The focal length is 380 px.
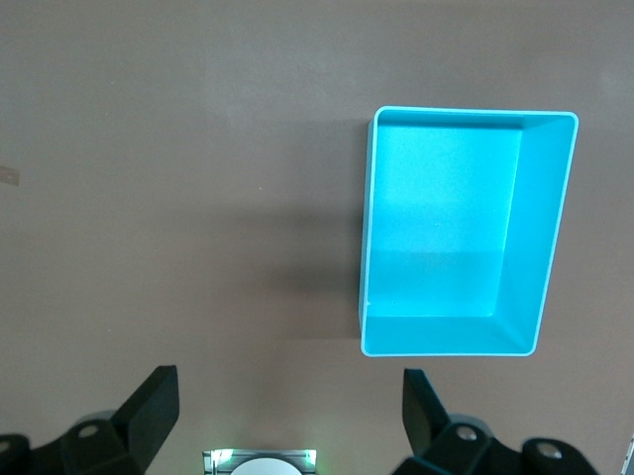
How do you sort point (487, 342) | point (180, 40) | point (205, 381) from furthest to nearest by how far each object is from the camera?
point (205, 381), point (487, 342), point (180, 40)

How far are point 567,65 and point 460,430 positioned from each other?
59.0 centimetres

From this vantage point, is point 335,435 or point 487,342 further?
point 335,435

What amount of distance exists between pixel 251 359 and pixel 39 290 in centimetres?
34.0

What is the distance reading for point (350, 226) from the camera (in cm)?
56.9

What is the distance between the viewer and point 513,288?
56.2 cm

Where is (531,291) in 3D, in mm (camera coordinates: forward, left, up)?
(522, -290, -72)

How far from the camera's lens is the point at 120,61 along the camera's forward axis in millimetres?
502

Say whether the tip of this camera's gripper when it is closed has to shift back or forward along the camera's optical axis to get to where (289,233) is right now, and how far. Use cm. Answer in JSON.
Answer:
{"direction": "forward", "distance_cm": 40.5}

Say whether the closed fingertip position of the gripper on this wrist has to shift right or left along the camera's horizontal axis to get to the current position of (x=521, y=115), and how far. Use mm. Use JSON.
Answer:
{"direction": "right", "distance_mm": 248}

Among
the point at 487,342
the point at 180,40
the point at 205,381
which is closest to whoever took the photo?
the point at 180,40

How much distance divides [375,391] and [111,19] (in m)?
0.669

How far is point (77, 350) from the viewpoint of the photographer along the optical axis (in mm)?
606

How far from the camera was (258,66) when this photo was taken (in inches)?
20.05

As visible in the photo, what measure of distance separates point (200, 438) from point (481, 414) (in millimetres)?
489

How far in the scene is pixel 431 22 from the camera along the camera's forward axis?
1.646ft

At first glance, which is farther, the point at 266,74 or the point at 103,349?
the point at 103,349

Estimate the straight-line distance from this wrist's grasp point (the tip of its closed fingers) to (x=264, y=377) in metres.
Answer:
0.501

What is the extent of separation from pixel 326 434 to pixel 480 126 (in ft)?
1.830

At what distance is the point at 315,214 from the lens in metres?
0.563

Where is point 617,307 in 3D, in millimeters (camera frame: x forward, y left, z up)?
(617, -484, -111)

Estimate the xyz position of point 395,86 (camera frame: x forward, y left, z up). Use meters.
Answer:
(0.521, -0.104, 0.208)

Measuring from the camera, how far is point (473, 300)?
60.5cm

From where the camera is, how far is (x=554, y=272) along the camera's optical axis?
0.598m

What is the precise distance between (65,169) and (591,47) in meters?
0.745

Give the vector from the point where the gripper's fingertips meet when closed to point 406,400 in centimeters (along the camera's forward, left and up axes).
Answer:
(-2.4, -4.3, 0.1)

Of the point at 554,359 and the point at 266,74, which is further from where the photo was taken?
the point at 554,359
